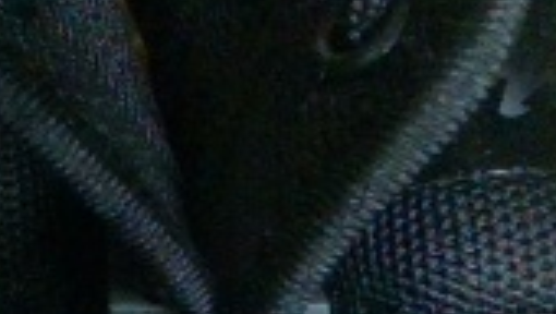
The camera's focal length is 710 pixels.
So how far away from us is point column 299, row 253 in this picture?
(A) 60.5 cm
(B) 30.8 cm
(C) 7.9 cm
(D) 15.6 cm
(C) 7.9 cm
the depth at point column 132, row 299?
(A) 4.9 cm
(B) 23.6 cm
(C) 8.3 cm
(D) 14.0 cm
(C) 8.3 cm
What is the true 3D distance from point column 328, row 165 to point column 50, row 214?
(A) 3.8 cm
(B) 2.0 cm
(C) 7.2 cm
(A) 3.8 cm
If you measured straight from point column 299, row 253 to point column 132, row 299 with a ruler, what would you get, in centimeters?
2.1 cm
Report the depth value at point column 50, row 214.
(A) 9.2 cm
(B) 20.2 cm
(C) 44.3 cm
(A) 9.2 cm
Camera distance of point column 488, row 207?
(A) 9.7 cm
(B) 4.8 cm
(A) 9.7 cm
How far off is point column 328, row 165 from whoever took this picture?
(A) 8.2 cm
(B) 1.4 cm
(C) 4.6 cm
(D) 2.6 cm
(A) 8.2 cm
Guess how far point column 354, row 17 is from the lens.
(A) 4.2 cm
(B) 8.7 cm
(B) 8.7 cm
